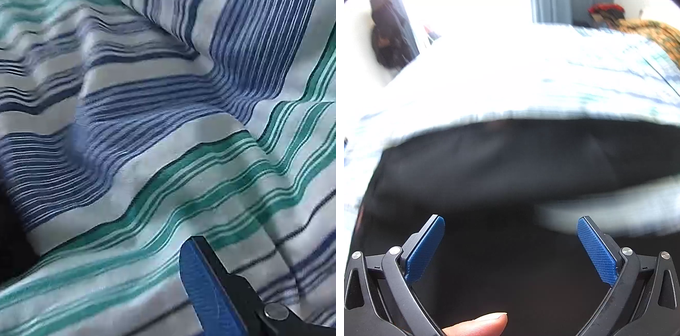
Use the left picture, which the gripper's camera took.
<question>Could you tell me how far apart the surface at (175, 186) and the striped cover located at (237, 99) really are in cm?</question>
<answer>7.9</answer>
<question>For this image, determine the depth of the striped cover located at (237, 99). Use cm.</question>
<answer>20.7</answer>
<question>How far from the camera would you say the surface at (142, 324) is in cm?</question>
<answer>12.3</answer>
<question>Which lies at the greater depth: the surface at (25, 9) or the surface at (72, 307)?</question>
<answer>surface at (25, 9)</answer>
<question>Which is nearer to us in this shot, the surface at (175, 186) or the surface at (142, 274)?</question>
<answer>surface at (142, 274)</answer>
